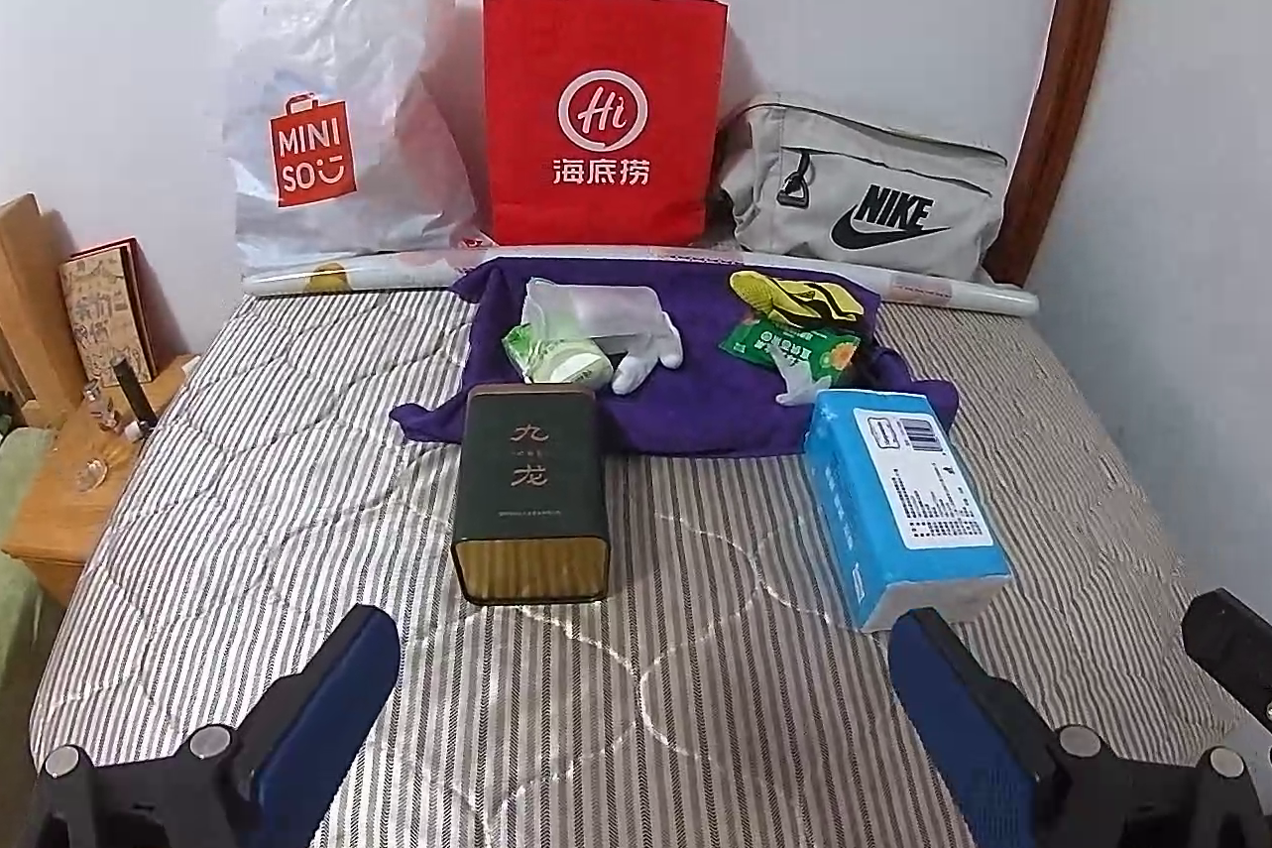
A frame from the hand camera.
If the photo were read like a map with north at the top, which of the grey Nike pouch or the white glove would be further south?
the white glove
If a horizontal line swept down the image from its top edge, which would it touch first, the yellow-black sock at pixel x=799, y=299 or the blue tissue pack?
the yellow-black sock
Say the white Miniso bag at pixel x=338, y=130 is blown leftward. Does it drift toward the middle or the edge of the image?
the edge
To shove the blue tissue pack toward the middle of the image, which side of it do you press on, left or right?
right
If the white glove is handed over to where the grey Nike pouch sits, which way does it travel in the image, left or right?
right
